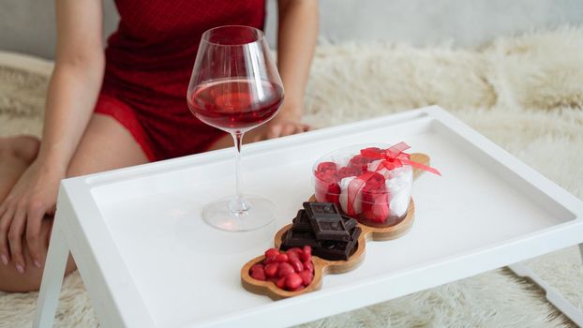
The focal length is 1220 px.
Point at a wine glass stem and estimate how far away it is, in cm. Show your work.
Location: (238, 200)
Edges: (237, 132), (239, 215)
Span in pixels = √((239 - 237)² + (215 - 132)²) = 83 px
Physical span ≈ 9.4 cm
Depth = focal length · physical span / span in pixels = 1220 · 9.4 / 83 = 138.2 cm
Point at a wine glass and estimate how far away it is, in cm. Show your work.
Location: (235, 110)
Edges: (231, 25), (241, 230)
Span in pixels = √((241 - 231)² + (230 - 25)²) = 205 px
Physical span ≈ 21.8 cm
Depth = focal length · physical span / span in pixels = 1220 · 21.8 / 205 = 129.7 cm
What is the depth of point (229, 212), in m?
1.388
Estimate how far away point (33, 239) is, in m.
1.549
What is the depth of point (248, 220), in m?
1.369
